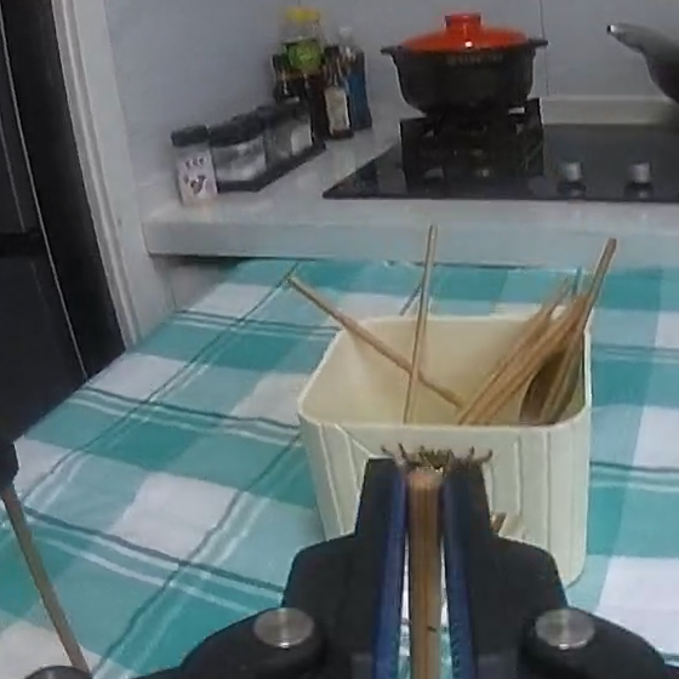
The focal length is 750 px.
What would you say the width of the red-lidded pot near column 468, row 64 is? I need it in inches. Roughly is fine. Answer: 8 inches.
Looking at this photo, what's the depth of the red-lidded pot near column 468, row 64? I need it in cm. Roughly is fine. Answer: 100 centimetres.
